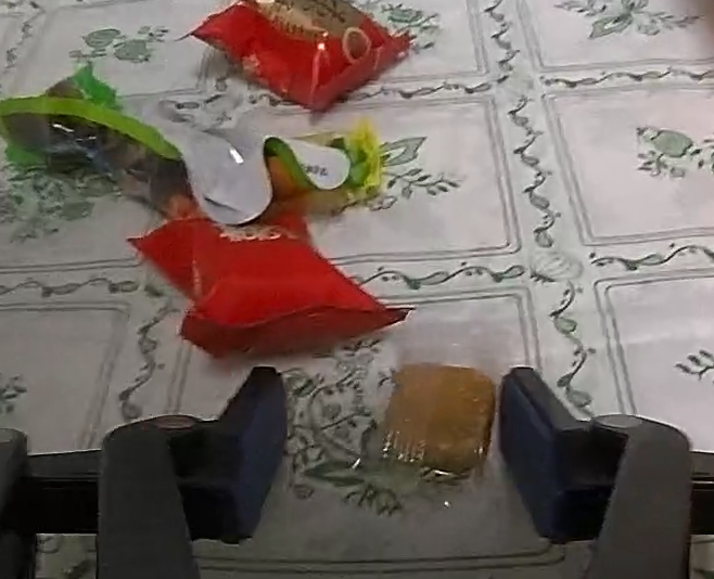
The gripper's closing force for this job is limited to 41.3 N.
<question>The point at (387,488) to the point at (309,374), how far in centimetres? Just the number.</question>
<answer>3.6</answer>
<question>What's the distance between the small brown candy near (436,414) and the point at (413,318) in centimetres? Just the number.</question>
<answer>3.4</answer>
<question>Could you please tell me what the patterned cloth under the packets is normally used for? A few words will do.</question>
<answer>Covering and protecting a table</answer>
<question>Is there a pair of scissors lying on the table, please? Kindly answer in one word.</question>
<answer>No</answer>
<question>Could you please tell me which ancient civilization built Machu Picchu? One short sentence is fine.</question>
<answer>The Inca civilization built Machu Picchu.</answer>
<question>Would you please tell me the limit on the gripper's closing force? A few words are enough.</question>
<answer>41.3 N</answer>
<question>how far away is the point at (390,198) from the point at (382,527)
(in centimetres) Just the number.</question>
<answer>10.2</answer>
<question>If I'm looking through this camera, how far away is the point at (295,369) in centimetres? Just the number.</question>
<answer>18.9</answer>
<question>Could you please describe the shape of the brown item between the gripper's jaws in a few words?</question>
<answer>Roughly square with rounded corners</answer>
